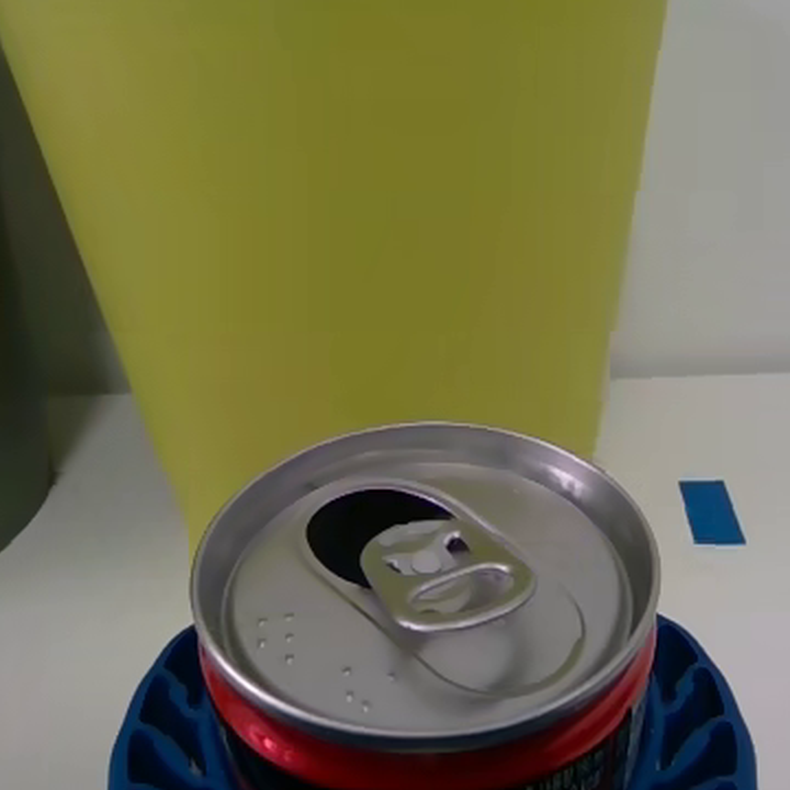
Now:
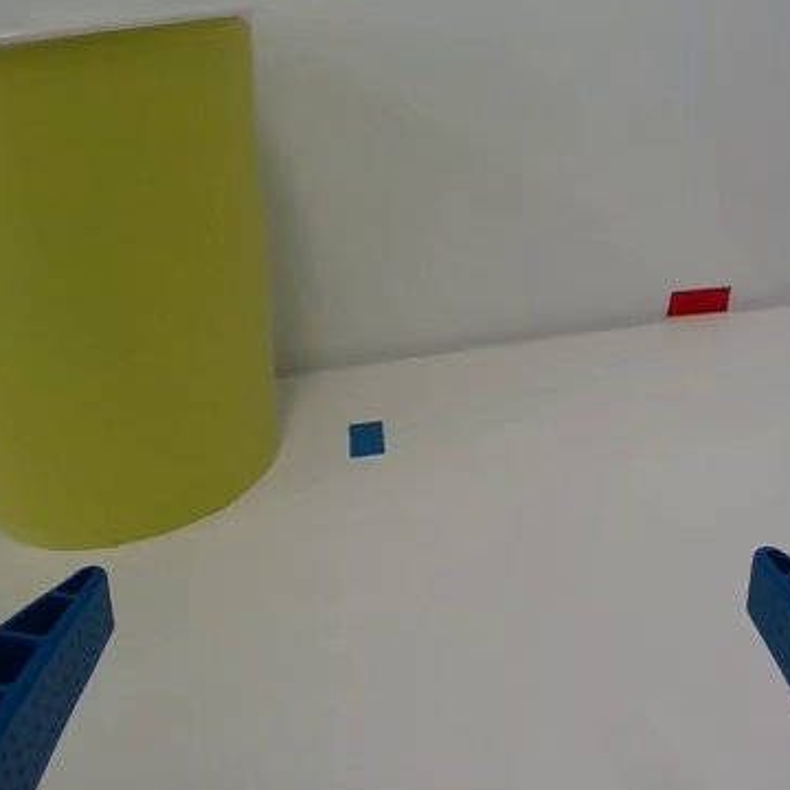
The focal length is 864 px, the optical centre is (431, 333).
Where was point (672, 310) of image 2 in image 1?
out of view
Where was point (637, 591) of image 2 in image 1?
out of view
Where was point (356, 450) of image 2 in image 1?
[699, 531]
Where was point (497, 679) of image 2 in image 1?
out of view
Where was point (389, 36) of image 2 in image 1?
out of view
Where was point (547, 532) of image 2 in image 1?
out of view
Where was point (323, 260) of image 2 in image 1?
[644, 234]
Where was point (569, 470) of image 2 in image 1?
out of view
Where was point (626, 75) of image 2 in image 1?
out of view
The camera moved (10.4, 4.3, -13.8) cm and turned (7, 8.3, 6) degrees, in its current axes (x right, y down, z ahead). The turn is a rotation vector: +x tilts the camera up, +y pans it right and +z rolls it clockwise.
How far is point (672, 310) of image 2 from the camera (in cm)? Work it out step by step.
In image 1: out of view, so can't triangulate
Depth by eye ~ 59.8 cm
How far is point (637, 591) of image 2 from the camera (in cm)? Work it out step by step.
In image 1: out of view, so can't triangulate
Depth by eye ~ 34.3 cm
